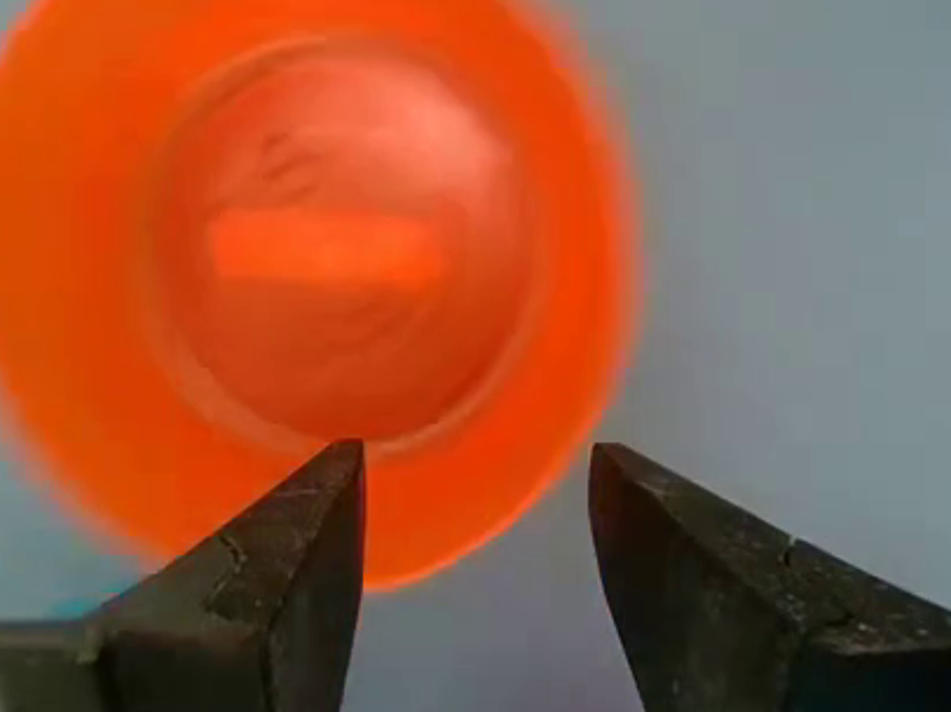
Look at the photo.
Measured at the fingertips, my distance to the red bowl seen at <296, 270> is 6.9 cm.
